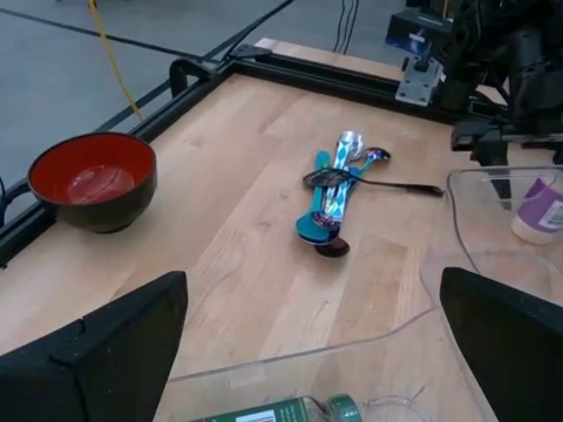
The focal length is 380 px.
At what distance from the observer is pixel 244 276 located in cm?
36.0

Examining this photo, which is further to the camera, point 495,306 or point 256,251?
point 256,251

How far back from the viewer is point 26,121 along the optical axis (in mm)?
2001

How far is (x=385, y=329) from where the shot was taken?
1.079 feet

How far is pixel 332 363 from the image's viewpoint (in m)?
0.304

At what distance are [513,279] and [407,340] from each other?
14.0 cm

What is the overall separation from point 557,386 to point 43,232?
0.426 meters

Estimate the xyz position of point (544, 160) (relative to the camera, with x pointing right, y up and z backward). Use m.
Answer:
(0.364, 0.070, -0.526)

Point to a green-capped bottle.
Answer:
(285, 410)

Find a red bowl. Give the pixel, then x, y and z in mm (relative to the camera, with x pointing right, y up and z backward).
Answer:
(93, 181), at (-192, 30, -384)

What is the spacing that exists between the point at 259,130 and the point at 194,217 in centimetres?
18.6

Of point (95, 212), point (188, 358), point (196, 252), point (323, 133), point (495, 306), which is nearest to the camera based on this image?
point (495, 306)

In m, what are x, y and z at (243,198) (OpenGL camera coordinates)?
(-0.044, 0.014, -0.435)

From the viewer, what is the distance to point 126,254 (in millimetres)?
367

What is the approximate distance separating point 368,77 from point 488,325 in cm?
61.1

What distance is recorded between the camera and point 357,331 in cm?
32.6

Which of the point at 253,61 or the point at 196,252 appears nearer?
the point at 196,252

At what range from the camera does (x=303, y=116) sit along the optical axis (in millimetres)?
573

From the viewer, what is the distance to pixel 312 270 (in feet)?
1.212
